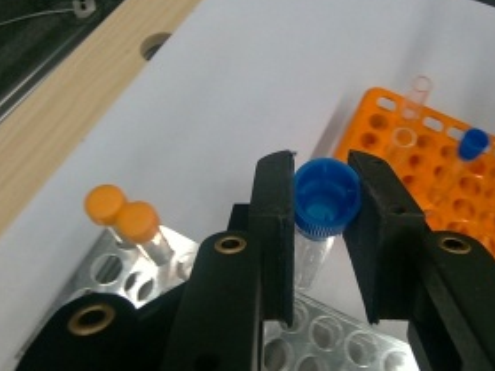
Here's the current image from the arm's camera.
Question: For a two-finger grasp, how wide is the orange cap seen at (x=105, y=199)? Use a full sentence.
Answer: The orange cap seen at (x=105, y=199) is roughly 0.7 in across.

